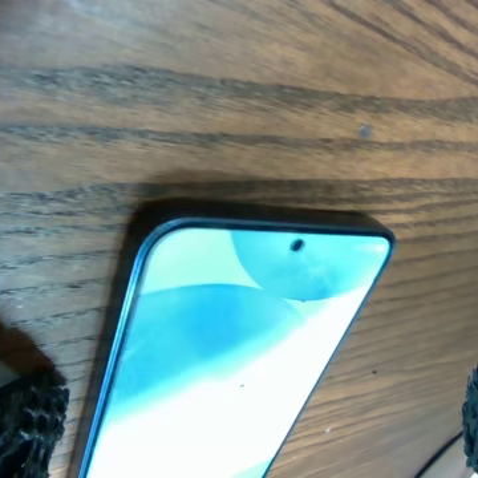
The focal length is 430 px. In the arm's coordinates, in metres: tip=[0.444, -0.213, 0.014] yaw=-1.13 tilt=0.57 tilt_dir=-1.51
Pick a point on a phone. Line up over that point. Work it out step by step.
Phone: at (255, 274)
Spot straight below the gripper: (226, 337)
Error right in the image ≈ 0.008 m
Error up in the image ≈ 0.017 m
Image right, in the arm's axes = (cos(yaw), sin(yaw)) = (cos(-1.13), sin(-1.13)) = (0.427, -0.904)
Image up, in the arm's axes = (-sin(yaw), cos(yaw)) = (0.904, 0.427)
Move = error right * image right + error up * image up = 0.008 * (0.427, -0.904) + 0.017 * (0.904, 0.427) = (0.019, 0.000) m
New position = tip + move = (0.444, -0.213) + (0.019, 0.000) = (0.463, -0.213) m
Length of the move = sqrt(0.019^2 + 0.000^2) = 0.019 m
Lined up before the move (within 0.02 m)? 0.019 < 0.02, so yes
